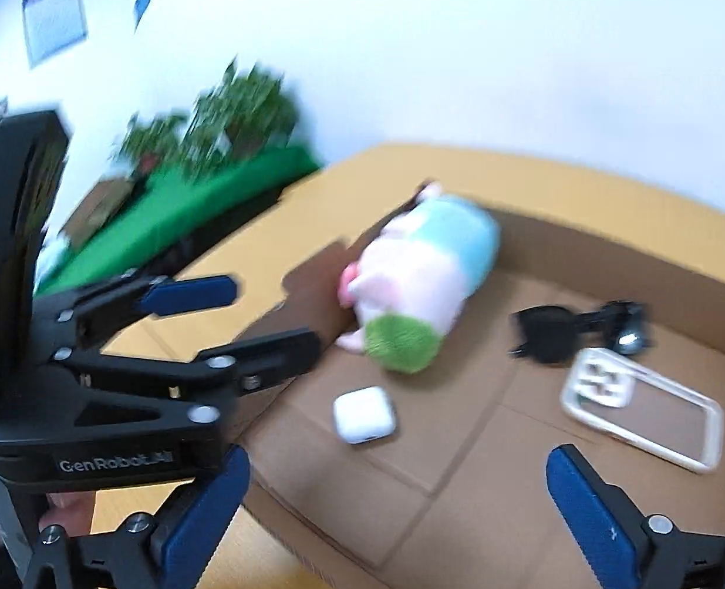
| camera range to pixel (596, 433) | 9.0 inches |
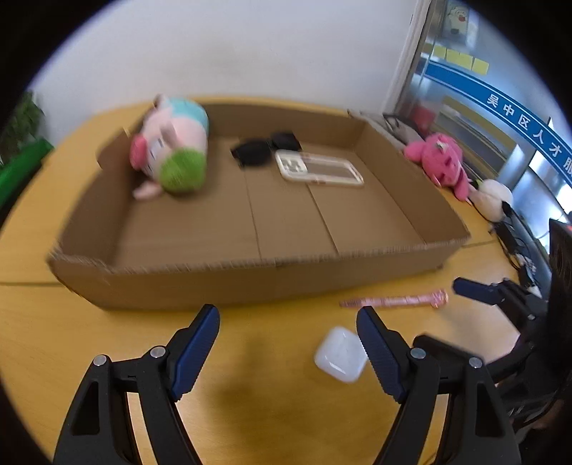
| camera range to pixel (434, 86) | 25.1 inches |
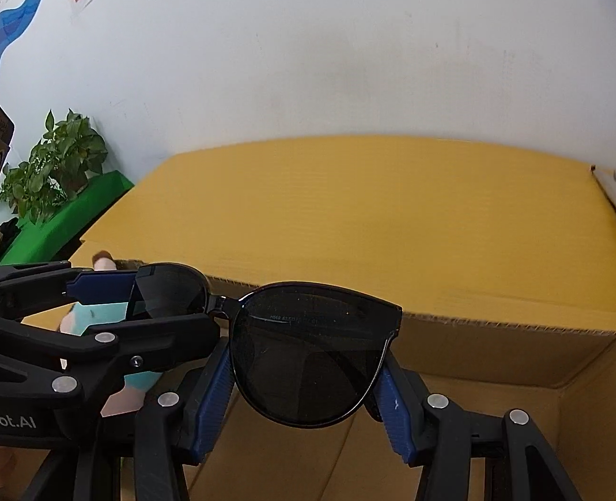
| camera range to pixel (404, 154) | 19.1 inches |
